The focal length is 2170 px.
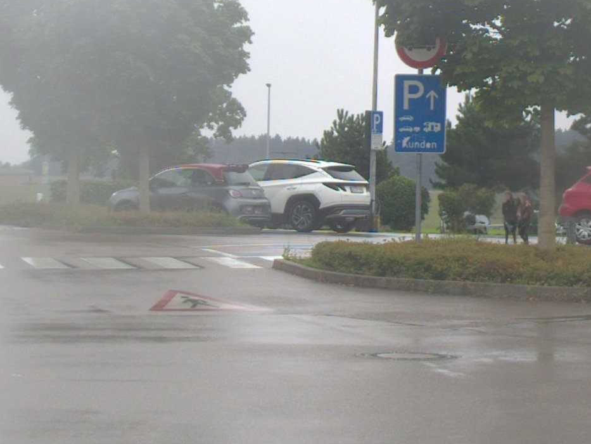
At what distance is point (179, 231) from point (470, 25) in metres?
18.6

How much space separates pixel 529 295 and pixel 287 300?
256cm

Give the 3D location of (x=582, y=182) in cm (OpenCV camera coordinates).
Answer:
(320, -44, 2435)

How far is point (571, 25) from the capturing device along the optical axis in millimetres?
23827

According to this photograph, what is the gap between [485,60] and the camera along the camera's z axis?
79.0 ft

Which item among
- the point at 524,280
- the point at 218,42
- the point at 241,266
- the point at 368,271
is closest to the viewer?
the point at 524,280

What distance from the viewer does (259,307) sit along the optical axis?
21.2 m

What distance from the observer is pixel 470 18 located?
24.6m

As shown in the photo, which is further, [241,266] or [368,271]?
[241,266]

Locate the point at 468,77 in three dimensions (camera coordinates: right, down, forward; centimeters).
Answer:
(195, -162, 2453)

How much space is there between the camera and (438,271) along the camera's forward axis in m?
23.6

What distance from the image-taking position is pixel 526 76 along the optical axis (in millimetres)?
23463

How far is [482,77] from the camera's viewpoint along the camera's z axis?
80.1 feet

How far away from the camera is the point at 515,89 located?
81.0ft

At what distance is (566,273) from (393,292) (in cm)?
189

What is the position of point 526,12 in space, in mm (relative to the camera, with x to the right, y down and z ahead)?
(2491, -2237, 23383)

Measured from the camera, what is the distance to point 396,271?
2410 cm

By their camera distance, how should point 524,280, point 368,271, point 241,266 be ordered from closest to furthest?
point 524,280, point 368,271, point 241,266

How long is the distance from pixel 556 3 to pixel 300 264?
500cm

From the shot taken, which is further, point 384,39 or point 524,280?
point 384,39

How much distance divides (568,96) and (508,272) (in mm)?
2211

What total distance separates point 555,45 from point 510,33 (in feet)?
3.21
